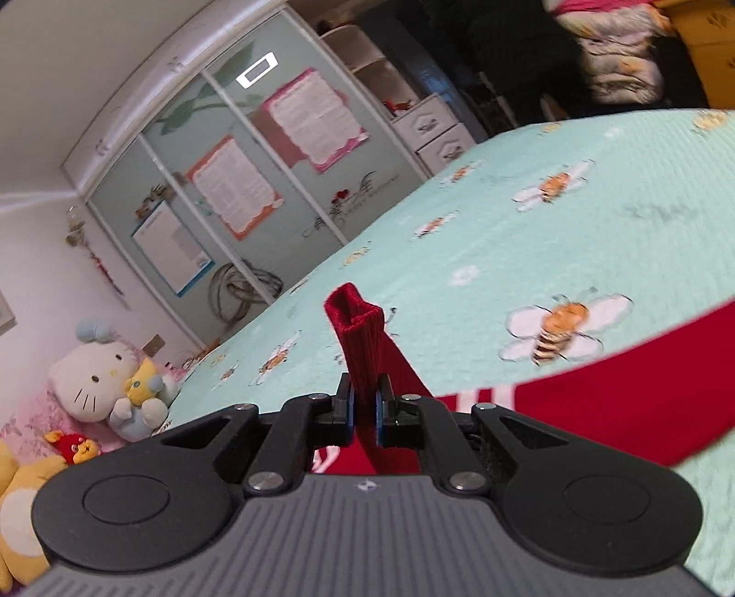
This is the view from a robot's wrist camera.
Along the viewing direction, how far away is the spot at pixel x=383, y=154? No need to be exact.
around 213 cm
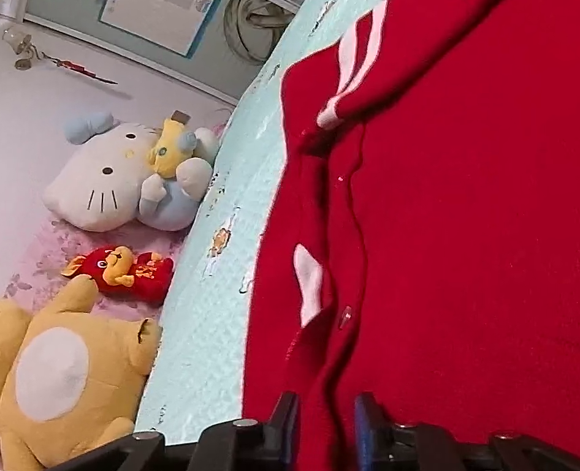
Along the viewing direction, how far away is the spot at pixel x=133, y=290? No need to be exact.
around 134 cm
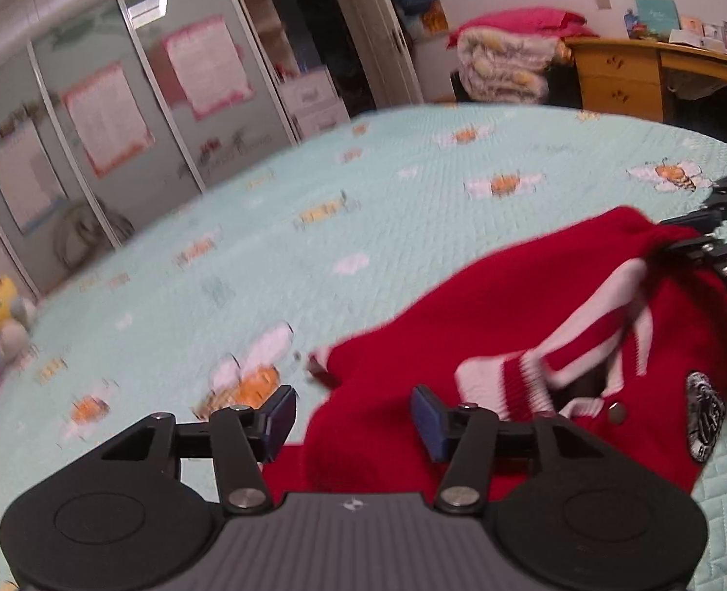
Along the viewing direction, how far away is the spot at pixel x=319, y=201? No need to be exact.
around 77 cm
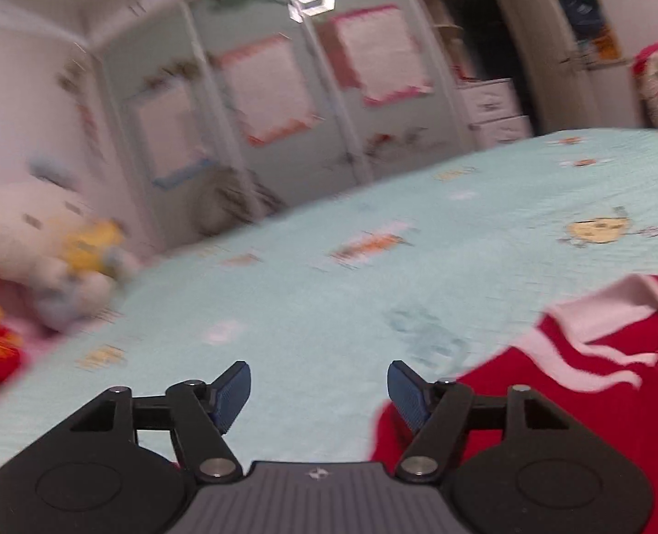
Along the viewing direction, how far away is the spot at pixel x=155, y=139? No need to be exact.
around 196 cm
